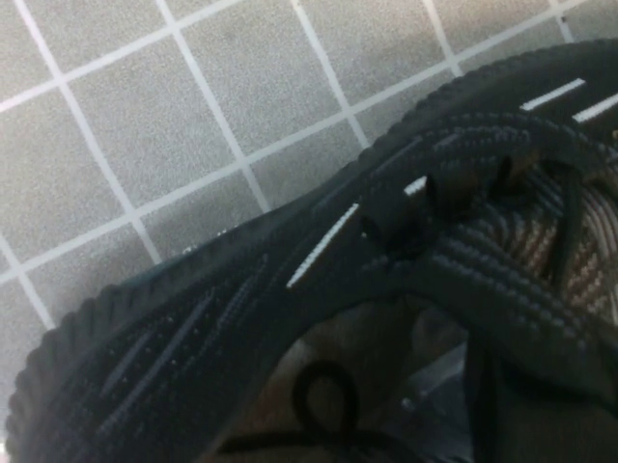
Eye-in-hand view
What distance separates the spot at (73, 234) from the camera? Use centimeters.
That's 18.3 cm.

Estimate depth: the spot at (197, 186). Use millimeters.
About 186 mm.

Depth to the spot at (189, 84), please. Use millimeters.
I'd estimate 184 mm.

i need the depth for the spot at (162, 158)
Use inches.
Maybe 7.3 in.

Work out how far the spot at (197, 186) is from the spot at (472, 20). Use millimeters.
Roughly 105 mm in a straight line.

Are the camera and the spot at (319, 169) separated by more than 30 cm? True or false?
False

